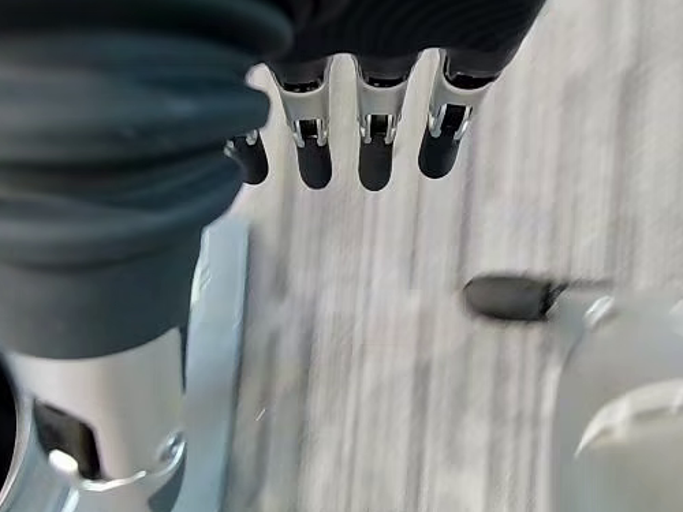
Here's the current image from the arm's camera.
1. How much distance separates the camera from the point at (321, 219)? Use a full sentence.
The point at (321, 219) is at a depth of 69.4 cm.
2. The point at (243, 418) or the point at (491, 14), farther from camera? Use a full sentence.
Depth comparison of the point at (243, 418) and the point at (491, 14): the farther is the point at (243, 418).
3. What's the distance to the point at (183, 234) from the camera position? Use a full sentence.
Measured from the camera, the point at (183, 234) is 6.5 cm away.
